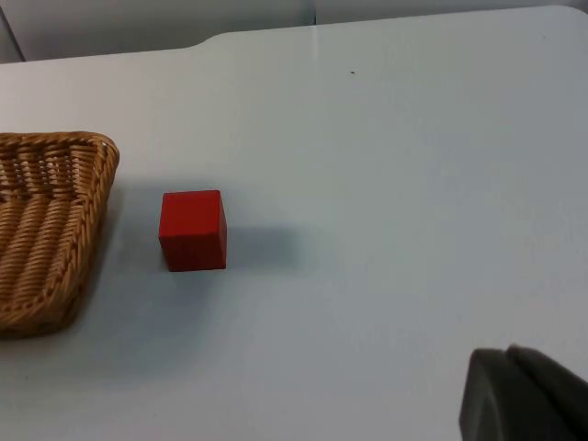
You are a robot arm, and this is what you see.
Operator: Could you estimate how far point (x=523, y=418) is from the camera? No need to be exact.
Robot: 0.09 m
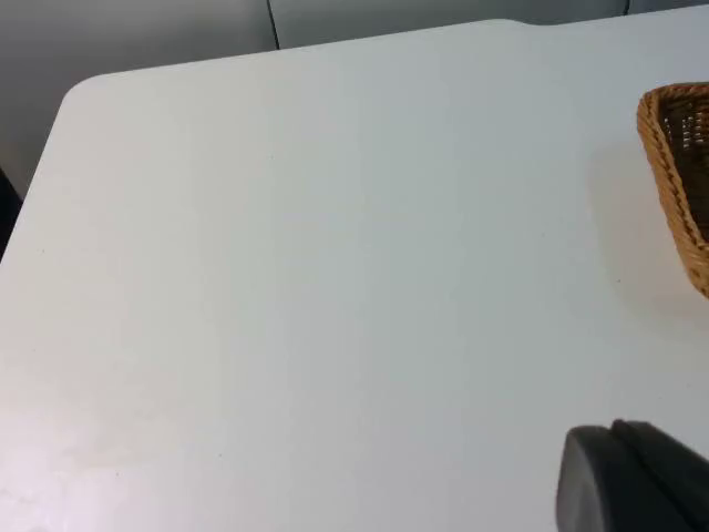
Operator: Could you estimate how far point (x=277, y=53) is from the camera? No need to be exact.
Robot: 0.76 m
